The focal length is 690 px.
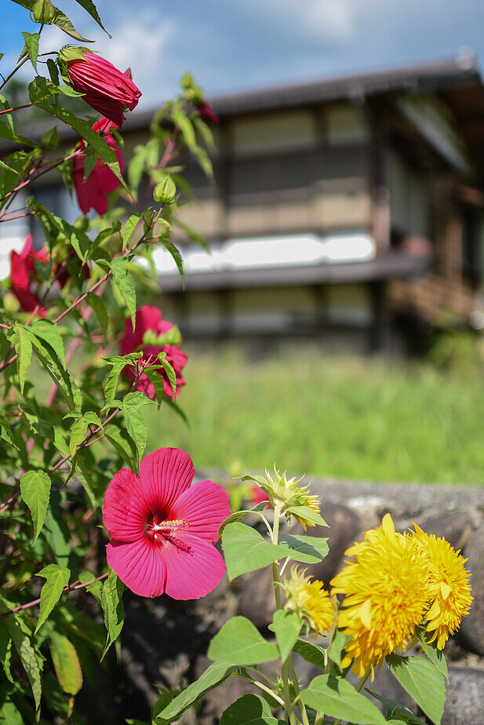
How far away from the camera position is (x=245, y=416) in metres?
4.33

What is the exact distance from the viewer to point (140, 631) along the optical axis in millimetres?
1691

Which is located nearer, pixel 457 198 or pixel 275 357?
pixel 275 357

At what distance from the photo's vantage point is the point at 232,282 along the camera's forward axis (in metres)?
10.4

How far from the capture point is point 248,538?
0.80m

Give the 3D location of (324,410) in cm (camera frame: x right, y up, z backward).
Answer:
(54, -32, -456)

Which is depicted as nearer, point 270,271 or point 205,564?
point 205,564

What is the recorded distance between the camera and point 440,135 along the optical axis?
12.1 m

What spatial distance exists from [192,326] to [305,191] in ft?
9.52

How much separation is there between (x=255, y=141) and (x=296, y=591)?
34.5 feet

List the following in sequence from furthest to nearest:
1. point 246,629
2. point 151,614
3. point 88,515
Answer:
point 151,614 > point 88,515 > point 246,629

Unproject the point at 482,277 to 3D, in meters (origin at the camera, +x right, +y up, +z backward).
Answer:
(5.68, 2.00, -16.33)

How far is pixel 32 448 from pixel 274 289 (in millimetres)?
9548

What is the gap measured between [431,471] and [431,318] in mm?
9642

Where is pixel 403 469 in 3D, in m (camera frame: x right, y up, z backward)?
(0.70, -0.46, -2.97)

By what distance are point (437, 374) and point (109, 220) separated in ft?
20.5

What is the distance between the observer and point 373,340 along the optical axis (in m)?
10.1

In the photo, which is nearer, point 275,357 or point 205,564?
point 205,564

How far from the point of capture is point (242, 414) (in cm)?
440

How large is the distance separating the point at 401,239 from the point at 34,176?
10610 mm

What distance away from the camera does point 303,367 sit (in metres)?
6.89

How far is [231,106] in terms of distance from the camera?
997cm

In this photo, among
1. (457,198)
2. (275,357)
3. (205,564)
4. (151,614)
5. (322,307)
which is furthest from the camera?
(457,198)
